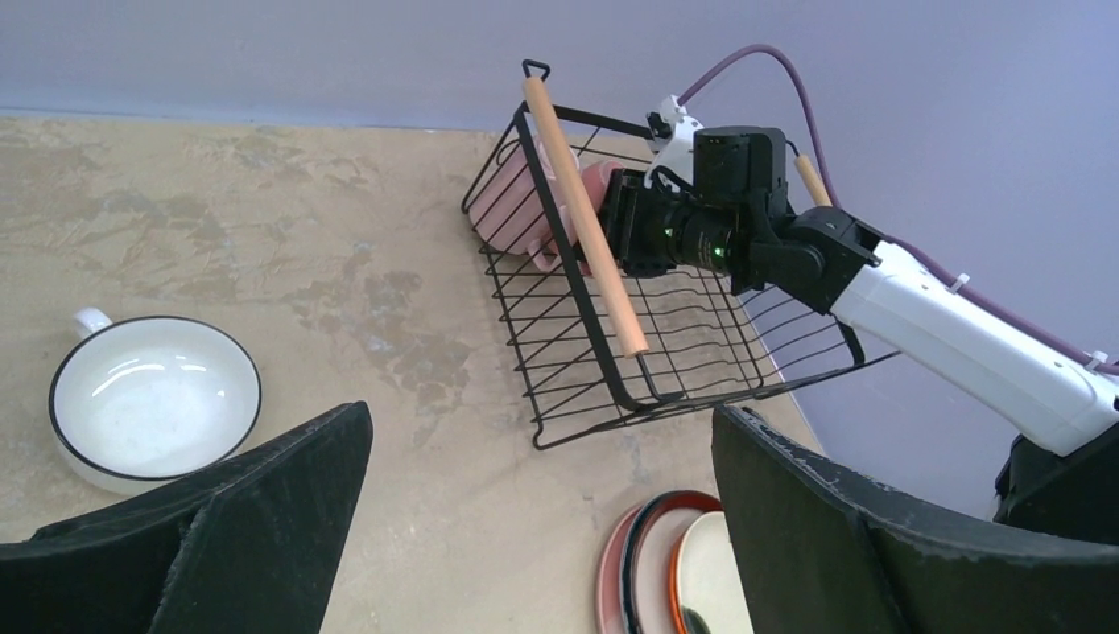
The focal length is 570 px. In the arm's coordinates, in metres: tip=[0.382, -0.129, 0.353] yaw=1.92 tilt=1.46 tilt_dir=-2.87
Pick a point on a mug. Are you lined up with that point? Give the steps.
Mug: pixel (153, 402)
Going straight down, the gripper lands at: (281, 593)
Gap right in the picture ≈ -0.113 m
Gap up in the picture ≈ 0.105 m
Picture right, in the arm's axes = (cos(yaw), sin(yaw)) = (cos(1.92), sin(1.92)) = (-0.342, 0.940)
Picture up, in the arm's axes = (-sin(yaw), cos(yaw)) = (-0.940, -0.342)
Move = gap right × picture right + gap up × picture up = -0.113 × (-0.342, 0.940) + 0.105 × (-0.940, -0.342) = (-0.060, -0.142) m
New position = tip + move = (0.382, -0.129) + (-0.060, -0.142) = (0.322, -0.271) m
Length of the move = √((-0.060)² + (-0.142)²) = 0.154 m
Lined up (within 0.02 m)? 0.154 ≥ 0.02, so no
